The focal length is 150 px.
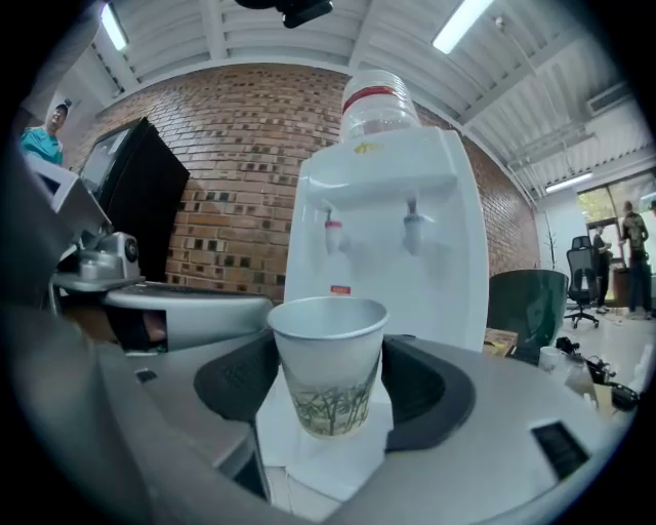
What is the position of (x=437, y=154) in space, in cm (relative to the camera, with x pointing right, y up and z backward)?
(15.2, 14.8, -16.7)

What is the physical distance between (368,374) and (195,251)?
800 millimetres

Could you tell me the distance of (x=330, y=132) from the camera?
771 millimetres

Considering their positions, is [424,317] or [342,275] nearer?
[424,317]

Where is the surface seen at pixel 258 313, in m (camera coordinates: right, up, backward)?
(-0.049, -0.038, -0.098)

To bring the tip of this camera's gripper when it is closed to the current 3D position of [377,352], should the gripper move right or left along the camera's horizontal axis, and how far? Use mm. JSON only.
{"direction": "right", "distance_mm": 32}

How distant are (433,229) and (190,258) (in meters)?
0.852

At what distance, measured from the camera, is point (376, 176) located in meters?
0.204

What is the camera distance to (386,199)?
219 millimetres

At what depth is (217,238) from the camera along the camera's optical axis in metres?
0.596

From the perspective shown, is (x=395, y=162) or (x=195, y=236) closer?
(x=395, y=162)

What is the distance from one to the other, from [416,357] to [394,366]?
0.019 m

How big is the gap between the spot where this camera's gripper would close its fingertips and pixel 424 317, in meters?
0.155

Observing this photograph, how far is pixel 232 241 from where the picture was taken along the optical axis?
0.610 meters

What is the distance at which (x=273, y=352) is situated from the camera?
0.078 metres

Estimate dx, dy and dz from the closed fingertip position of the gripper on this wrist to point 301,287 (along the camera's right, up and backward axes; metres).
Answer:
(-0.038, 0.006, -0.144)

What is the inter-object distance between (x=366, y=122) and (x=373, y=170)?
0.627ft

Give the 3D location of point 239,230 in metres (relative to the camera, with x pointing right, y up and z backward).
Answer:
(-0.396, 0.127, -0.621)

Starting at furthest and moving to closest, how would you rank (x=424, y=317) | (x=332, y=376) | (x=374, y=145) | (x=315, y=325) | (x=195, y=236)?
1. (x=195, y=236)
2. (x=374, y=145)
3. (x=424, y=317)
4. (x=315, y=325)
5. (x=332, y=376)

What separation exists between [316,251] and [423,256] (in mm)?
168

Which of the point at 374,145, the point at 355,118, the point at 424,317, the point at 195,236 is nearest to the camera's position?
the point at 424,317

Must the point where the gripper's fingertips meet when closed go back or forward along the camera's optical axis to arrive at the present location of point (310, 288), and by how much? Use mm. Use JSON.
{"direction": "forward", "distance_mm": 150}

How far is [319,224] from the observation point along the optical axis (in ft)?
0.890

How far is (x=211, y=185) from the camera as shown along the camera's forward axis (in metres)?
0.605

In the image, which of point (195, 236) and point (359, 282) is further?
point (195, 236)

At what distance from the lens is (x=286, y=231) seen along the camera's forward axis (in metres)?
0.667

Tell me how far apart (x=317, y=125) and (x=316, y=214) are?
87.1 centimetres
